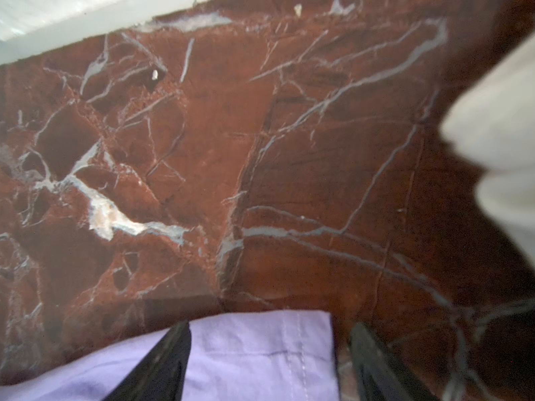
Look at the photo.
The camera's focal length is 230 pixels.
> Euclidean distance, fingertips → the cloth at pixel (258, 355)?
about 1.7 cm
